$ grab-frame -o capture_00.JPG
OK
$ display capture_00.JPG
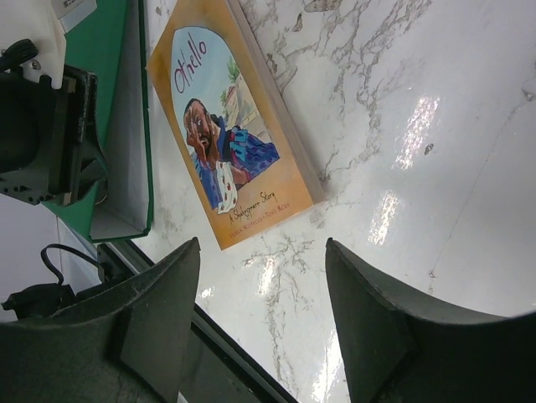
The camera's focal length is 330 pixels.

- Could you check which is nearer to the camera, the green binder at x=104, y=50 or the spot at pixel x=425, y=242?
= spot at pixel x=425, y=242
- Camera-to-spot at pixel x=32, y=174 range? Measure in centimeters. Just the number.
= 22.0
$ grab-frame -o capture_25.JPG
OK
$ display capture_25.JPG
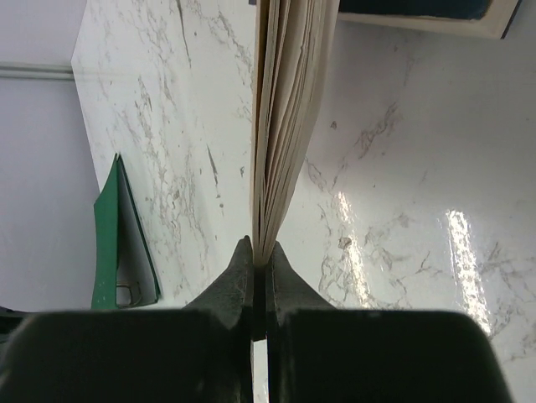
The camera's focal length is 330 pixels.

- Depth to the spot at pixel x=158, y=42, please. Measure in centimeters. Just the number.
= 40.7
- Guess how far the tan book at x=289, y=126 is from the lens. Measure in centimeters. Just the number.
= 10.4
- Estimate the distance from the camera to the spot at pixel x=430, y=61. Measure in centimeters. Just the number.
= 16.6
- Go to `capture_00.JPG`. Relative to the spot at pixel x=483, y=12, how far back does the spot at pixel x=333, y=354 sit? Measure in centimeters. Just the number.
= 10.0
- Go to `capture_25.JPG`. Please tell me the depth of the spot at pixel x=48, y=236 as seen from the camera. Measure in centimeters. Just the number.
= 79.0
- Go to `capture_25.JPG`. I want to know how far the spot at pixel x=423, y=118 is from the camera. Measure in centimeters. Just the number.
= 17.4
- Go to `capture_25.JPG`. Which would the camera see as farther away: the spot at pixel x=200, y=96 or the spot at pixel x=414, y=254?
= spot at pixel x=200, y=96
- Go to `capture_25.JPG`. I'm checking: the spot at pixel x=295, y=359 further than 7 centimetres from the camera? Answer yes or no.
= No.
